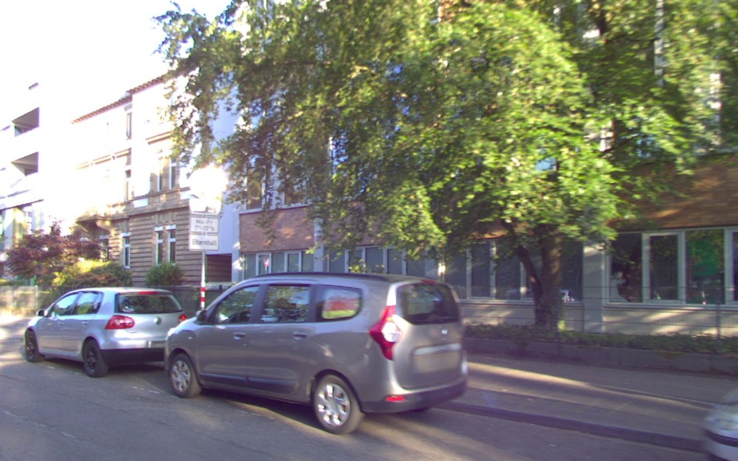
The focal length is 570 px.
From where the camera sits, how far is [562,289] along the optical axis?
12.1m

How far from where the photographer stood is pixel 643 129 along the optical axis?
9.13 meters

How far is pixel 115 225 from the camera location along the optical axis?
3254cm

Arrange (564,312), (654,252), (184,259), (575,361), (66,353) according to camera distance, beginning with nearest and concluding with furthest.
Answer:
(66,353) < (575,361) < (564,312) < (654,252) < (184,259)

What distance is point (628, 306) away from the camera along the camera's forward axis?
13.7m

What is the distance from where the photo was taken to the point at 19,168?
3939 cm

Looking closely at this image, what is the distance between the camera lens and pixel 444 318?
19.5 feet

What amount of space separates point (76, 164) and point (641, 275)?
3361cm

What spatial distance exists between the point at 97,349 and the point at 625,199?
8725 mm

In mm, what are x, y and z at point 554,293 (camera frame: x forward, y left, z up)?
(12086, -3877, -1293)

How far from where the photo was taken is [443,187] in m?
10.8

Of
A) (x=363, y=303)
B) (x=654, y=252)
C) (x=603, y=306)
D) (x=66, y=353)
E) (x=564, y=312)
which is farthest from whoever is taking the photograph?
(x=654, y=252)

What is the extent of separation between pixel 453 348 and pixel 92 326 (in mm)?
6248

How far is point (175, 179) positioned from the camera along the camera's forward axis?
91.9 ft

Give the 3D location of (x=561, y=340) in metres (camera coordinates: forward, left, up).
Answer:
(10.67, -3.57, -2.00)

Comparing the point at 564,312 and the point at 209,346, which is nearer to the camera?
the point at 209,346

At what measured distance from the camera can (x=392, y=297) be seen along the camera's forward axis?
5556 mm

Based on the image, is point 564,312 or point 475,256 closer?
point 564,312

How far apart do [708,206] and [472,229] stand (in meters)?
5.30

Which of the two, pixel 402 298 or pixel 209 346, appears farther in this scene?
pixel 209 346

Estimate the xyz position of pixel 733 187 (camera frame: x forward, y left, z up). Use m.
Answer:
(12.74, -7.78, 0.86)

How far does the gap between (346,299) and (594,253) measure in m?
10.2

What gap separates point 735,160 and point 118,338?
11.2 metres
